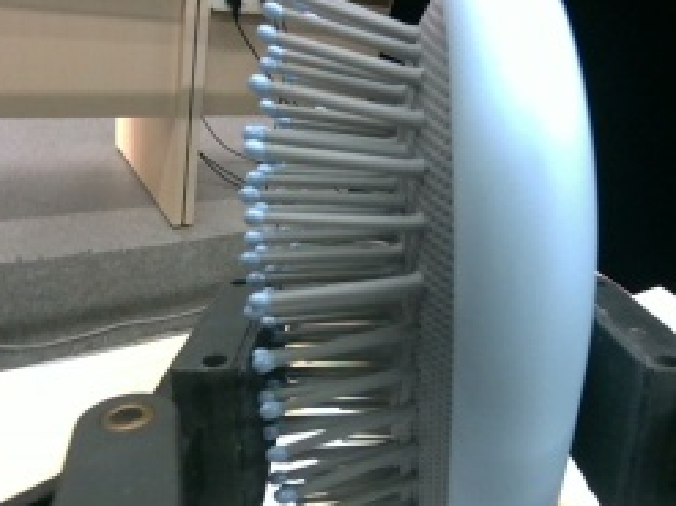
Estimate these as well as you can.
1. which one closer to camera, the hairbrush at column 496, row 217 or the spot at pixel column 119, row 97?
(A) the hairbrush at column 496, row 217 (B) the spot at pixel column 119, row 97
A
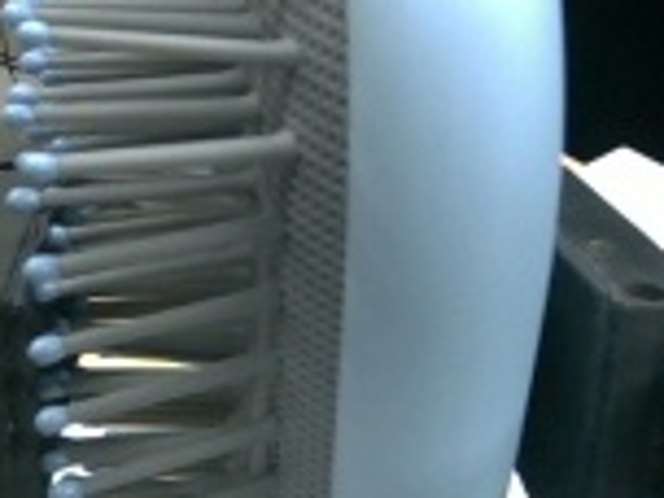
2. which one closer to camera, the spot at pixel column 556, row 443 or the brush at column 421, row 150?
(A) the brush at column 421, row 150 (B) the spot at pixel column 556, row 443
A
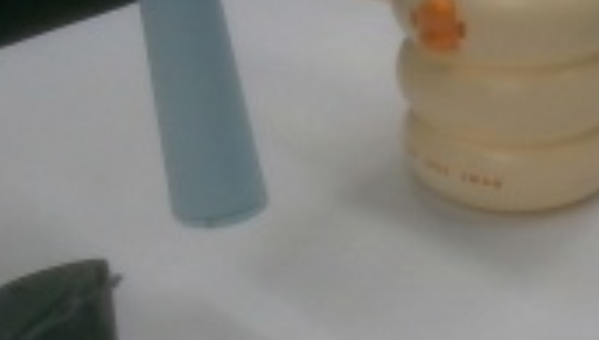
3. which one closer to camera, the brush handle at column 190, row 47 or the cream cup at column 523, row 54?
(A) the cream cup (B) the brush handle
B
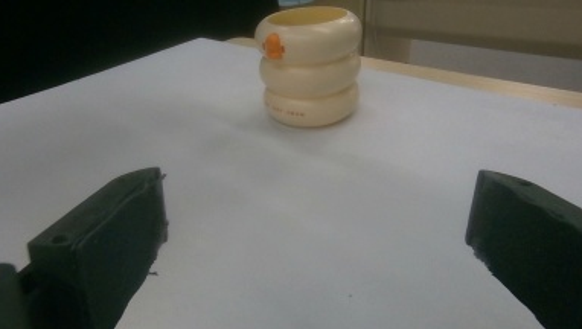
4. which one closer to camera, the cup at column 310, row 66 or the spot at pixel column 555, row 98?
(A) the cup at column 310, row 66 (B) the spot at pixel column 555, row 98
A
